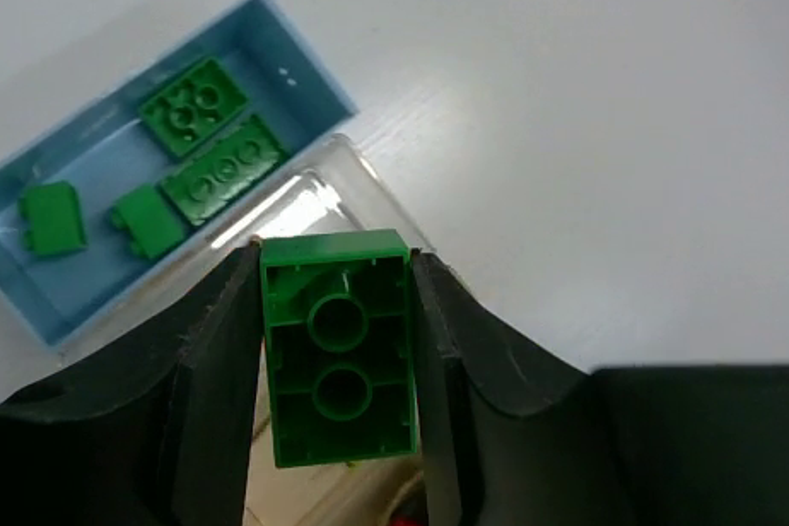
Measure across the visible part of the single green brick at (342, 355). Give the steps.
Actual size ≈ 4.8 cm
Opposite edges: (333, 235), (351, 461)
Size in pixels = sqrt((351 - 333)^2 + (461 - 235)^2) = 227 px
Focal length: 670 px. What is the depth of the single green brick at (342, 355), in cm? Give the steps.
Distance from the camera = focal length * actual size / size in pixels = 670 * 4.8 / 227 = 14.2 cm
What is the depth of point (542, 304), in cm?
41.0
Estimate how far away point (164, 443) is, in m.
0.073
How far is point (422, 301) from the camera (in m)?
0.113
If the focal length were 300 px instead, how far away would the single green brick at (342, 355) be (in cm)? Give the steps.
Distance from the camera = focal length * actual size / size in pixels = 300 * 4.8 / 227 = 6.3 cm
